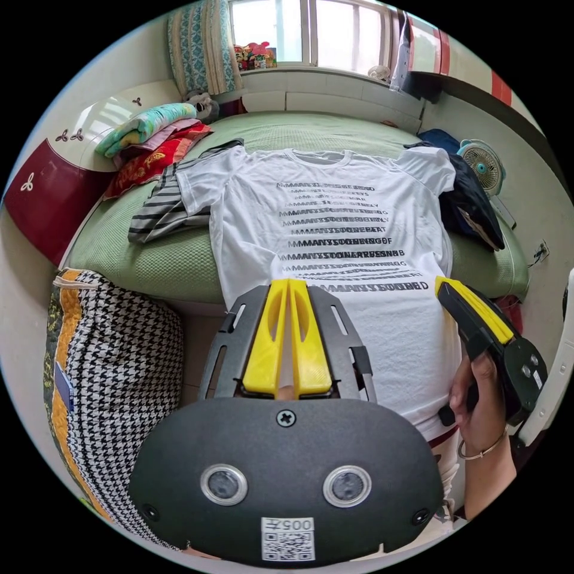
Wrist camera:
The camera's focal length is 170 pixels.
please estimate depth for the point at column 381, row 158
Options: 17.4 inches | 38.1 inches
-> 17.4 inches
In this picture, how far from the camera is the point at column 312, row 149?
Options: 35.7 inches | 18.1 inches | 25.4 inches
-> 18.1 inches
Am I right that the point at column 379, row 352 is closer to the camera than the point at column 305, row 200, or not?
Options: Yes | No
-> Yes
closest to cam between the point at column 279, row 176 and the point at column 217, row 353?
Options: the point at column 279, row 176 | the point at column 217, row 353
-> the point at column 217, row 353
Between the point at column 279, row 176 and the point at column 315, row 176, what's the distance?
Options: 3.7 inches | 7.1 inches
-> 3.7 inches
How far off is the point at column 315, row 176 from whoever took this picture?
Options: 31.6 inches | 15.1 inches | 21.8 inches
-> 15.1 inches
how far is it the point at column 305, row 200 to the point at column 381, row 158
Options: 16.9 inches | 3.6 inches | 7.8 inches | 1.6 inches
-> 16.9 inches
